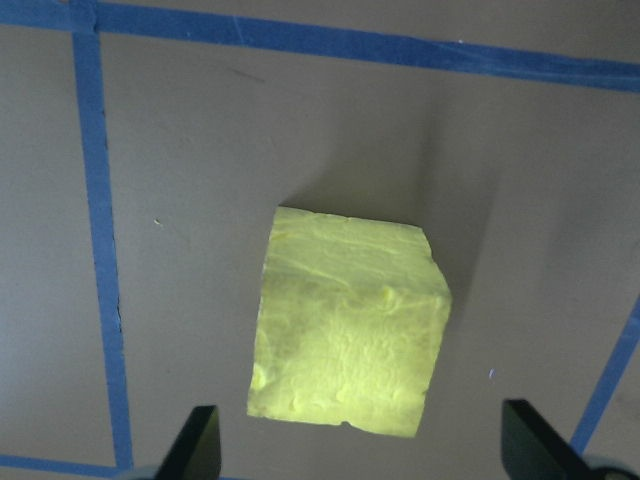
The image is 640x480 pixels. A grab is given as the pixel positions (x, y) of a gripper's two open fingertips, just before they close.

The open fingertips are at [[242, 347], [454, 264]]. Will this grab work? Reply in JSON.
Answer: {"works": true}

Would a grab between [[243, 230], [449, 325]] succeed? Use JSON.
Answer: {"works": true}

